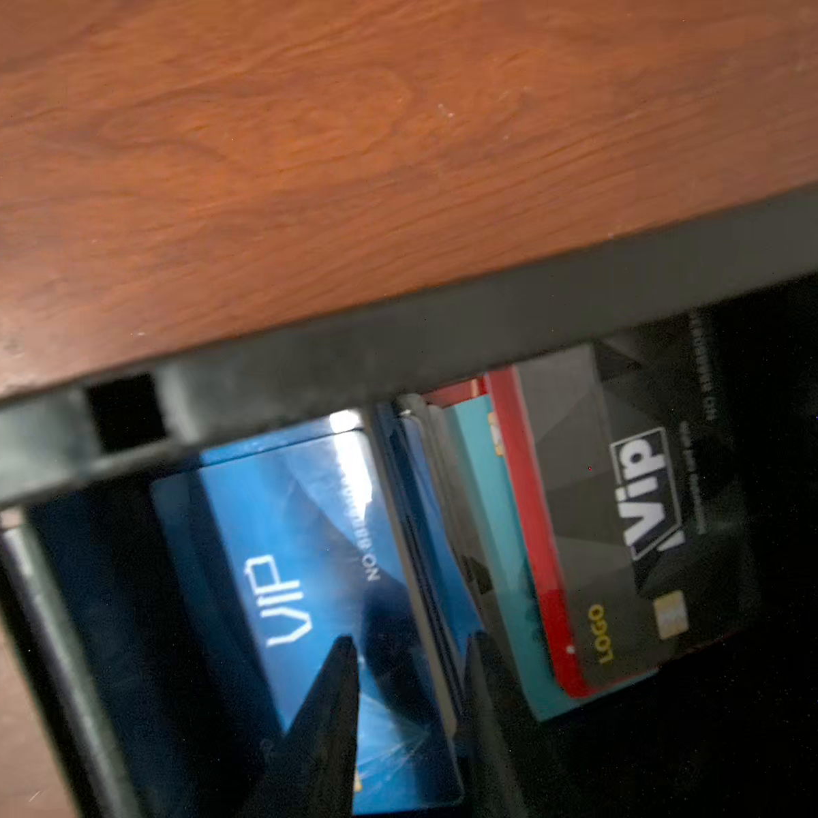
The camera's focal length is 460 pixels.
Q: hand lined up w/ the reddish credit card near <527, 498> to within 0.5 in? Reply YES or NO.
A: NO
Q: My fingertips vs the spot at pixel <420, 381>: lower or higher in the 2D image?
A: lower
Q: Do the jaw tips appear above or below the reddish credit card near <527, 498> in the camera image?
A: below
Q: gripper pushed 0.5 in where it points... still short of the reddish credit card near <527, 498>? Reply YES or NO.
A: YES
